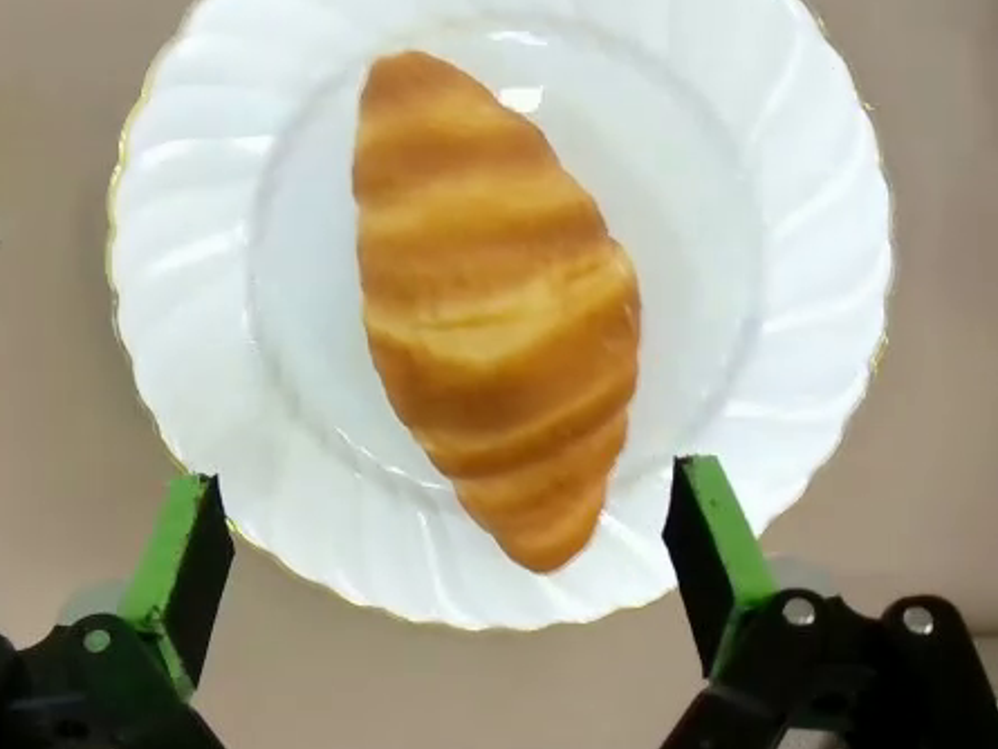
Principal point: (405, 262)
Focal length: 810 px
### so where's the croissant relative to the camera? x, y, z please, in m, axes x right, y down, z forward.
[0.020, 0.007, 0.181]

